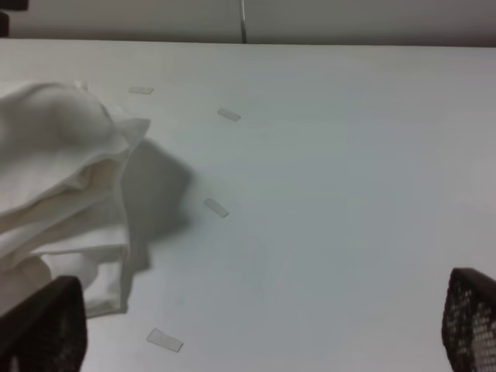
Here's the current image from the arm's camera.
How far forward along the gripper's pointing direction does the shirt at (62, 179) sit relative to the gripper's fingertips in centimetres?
21.3 centimeters
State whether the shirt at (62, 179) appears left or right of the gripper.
left
